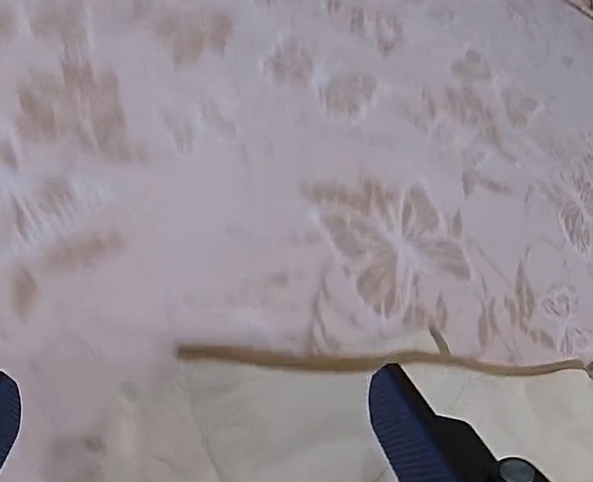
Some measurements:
[request] Give the depth of the spot at (64, 6) relative to the camera.
[reply] ~412 millimeters
[request] What's the depth of the spot at (125, 25) in this frame?
[reply] ~421 millimeters
[request] Compute the depth of the spot at (488, 354) in camera coordinates.
[reply] ~341 millimeters
[request] distance camera the spot at (20, 374)
[reply] ~224 millimeters
[request] Is it the case that the spot at (260, 408) is closer to the camera than the spot at (402, 41)? True or false?
[reply] true
[request] Has the spot at (560, 13) got more than 700 millimeters of space between it and the camera? True or false?
[reply] true
